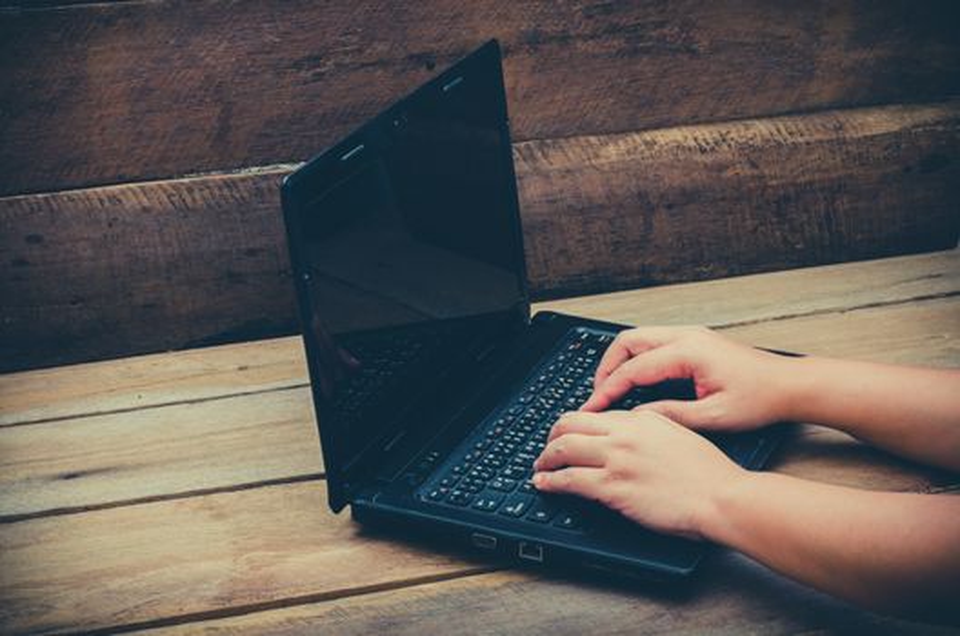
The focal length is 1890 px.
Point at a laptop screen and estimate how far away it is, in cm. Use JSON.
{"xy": [404, 249], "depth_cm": 133.9}
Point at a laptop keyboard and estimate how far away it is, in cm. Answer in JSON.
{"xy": [526, 435], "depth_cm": 133.3}
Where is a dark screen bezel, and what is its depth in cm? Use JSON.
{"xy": [344, 168], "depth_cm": 126.0}
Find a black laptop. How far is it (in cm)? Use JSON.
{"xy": [453, 337], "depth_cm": 141.0}
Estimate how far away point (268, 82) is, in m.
1.60
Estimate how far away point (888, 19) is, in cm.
171.1
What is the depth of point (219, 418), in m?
1.49
